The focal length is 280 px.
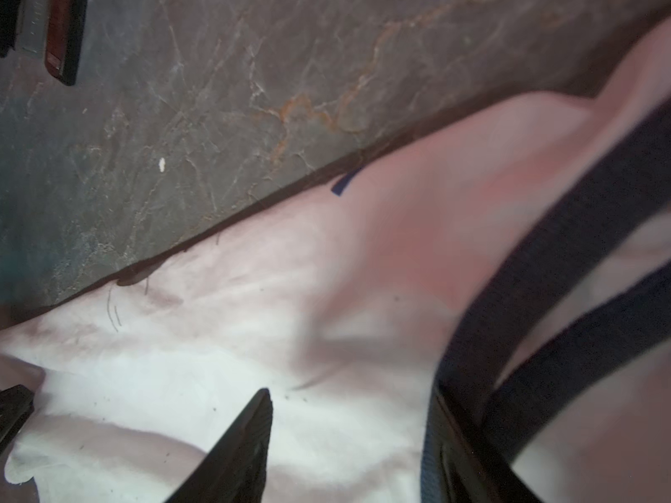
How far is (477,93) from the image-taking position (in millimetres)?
88

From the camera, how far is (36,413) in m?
0.27

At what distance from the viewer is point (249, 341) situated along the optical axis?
0.13 meters

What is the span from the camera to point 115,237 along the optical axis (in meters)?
0.20

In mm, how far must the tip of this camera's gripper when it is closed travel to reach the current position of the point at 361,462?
33

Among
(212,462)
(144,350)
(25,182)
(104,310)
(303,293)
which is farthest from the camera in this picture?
(25,182)

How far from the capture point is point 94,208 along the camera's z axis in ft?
0.70

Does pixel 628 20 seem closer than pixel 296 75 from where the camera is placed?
Yes

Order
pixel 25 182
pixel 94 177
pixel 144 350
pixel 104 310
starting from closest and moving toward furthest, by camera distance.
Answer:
pixel 144 350
pixel 104 310
pixel 94 177
pixel 25 182

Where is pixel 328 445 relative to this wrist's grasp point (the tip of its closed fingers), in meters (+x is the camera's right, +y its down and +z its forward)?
(-0.006, 0.026, 0.021)

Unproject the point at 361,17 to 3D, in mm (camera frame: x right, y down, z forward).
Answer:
(10, -83, 104)

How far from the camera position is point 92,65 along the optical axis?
0.649 feet

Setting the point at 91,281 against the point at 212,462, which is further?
the point at 91,281

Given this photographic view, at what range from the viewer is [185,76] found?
154mm

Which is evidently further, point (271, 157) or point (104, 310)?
point (104, 310)

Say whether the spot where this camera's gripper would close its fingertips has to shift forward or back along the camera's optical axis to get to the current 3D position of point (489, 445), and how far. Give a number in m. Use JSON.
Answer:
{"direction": "back", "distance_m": 0.028}

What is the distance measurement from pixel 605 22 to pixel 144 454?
0.28 meters

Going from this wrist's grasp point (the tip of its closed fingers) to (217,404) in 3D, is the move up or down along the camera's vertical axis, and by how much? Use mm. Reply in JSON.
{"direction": "down", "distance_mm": 24}

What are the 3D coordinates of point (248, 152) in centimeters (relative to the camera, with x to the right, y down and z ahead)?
(-4.1, -4.5, 13.7)

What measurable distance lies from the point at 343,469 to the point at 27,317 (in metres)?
0.36

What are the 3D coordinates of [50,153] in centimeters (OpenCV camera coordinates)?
(-23.5, -7.6, 24.1)

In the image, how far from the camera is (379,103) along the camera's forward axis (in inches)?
4.08

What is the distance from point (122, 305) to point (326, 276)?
0.14m

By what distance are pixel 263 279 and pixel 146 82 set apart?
0.14m

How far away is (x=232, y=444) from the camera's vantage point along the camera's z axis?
0.236ft

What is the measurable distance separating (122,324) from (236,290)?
97 millimetres

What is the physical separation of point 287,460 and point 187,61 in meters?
0.19
